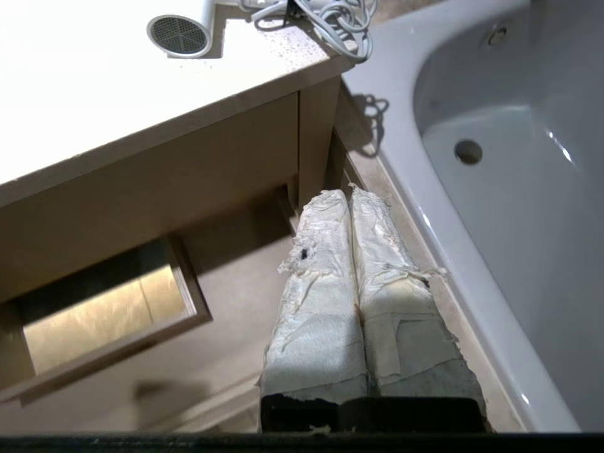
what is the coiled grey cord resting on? it's resting on the white countertop.
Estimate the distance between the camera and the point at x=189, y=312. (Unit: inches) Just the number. 33.3
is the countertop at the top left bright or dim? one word bright
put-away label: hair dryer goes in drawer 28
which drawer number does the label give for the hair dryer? drawer 28
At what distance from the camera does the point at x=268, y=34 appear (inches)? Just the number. 18.7
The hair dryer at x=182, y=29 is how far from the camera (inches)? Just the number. 16.7
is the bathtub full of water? no, the tub looks empty.
